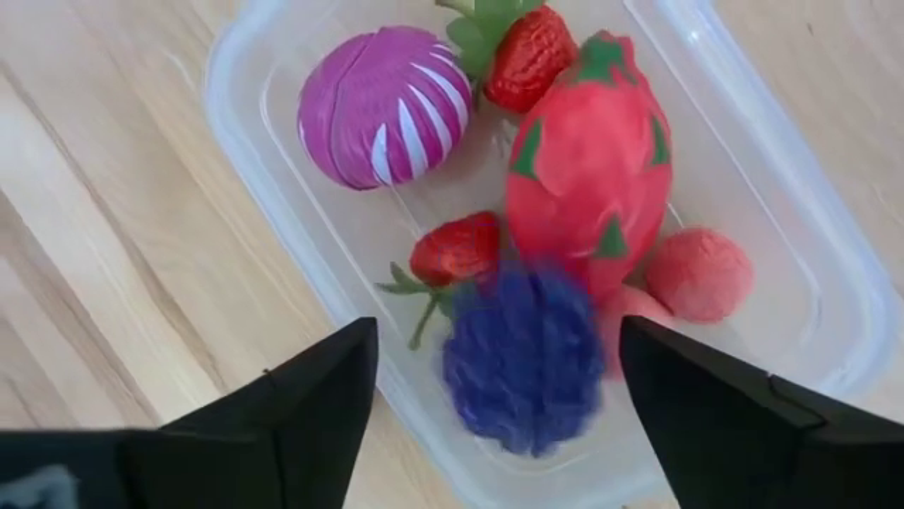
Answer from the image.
Input: Were the wrist camera rolled upside down about its lens axis, would the small strawberry at (510,36) show up to the left or right of the tupperware?
Output: right
Input: Between the tupperware and the magenta ball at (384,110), which has the larger pixel column number, counting from the image's left edge: the magenta ball or the tupperware?
Output: the tupperware
